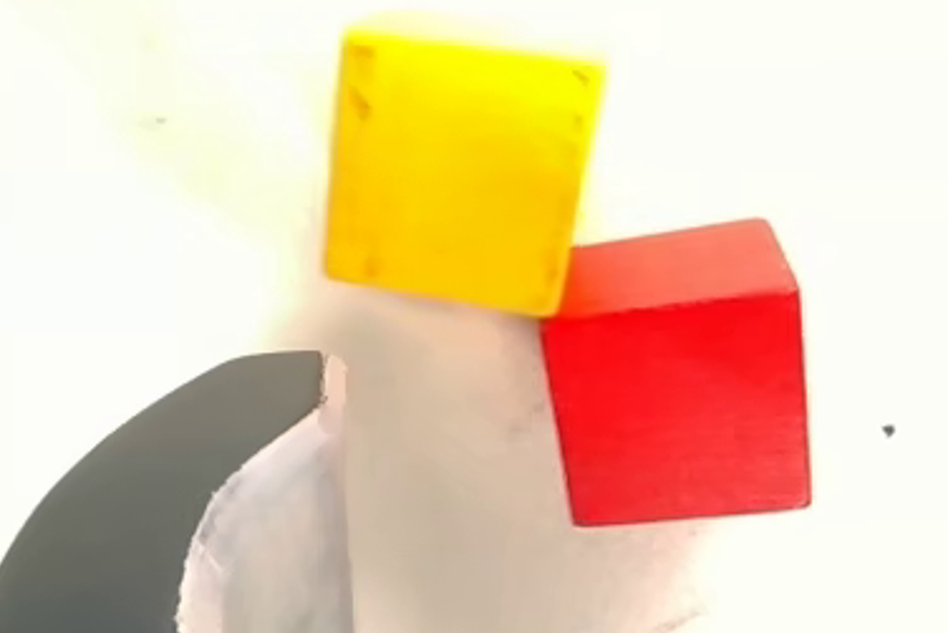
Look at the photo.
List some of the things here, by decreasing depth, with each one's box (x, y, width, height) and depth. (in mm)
red cube: [542, 219, 270, 306], 159 mm
yellow cube: [325, 28, 280, 287], 153 mm

